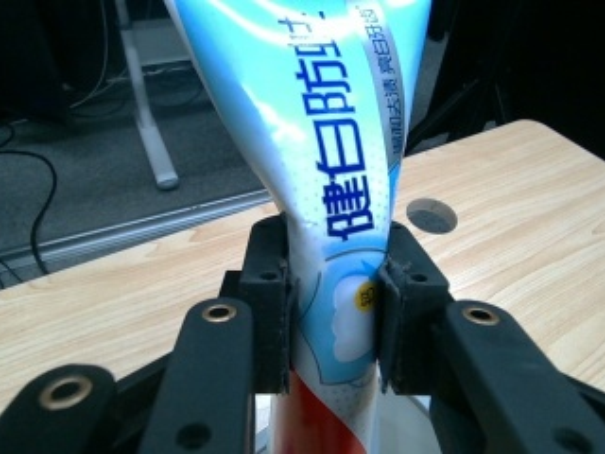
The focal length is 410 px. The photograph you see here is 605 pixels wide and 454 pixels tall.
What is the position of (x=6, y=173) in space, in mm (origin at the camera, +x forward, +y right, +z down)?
(1317, -985, -179)

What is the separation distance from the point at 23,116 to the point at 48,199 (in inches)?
14.56

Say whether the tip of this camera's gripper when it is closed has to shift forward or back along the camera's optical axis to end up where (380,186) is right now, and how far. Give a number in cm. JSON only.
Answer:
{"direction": "back", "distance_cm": 2.7}

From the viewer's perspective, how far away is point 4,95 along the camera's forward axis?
1333 millimetres

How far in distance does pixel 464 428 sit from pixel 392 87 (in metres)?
0.066

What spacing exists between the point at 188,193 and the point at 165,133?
0.356 m

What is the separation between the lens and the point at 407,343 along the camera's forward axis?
0.262 feet

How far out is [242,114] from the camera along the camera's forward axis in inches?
3.20

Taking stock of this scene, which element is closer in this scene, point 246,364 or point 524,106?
point 246,364

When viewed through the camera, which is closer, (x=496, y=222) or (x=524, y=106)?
(x=496, y=222)

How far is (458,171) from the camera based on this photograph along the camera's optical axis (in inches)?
17.99

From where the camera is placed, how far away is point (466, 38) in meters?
1.313

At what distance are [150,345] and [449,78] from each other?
139.9 centimetres

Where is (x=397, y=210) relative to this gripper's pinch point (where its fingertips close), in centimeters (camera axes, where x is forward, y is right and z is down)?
(29.3, 8.8, -2.3)

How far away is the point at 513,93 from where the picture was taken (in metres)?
1.297

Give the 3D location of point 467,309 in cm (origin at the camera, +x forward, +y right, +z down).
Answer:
(7.4, 2.9, 1.5)

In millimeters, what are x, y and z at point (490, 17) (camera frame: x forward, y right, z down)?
(1248, 563, -627)

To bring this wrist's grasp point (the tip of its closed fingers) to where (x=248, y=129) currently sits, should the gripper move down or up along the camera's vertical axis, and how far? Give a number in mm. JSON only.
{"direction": "up", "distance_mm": 27}

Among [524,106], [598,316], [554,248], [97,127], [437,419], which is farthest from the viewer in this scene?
[97,127]

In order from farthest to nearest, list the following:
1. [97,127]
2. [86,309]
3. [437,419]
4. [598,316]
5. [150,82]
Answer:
[150,82]
[97,127]
[598,316]
[86,309]
[437,419]

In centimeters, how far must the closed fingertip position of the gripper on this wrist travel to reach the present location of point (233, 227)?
27.1

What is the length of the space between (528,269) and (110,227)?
3.685 ft

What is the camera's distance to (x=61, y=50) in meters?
1.465

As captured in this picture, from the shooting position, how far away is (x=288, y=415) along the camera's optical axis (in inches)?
3.73

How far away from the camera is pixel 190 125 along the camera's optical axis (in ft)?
5.144

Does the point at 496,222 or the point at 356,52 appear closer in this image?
the point at 356,52

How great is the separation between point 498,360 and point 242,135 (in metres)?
0.060
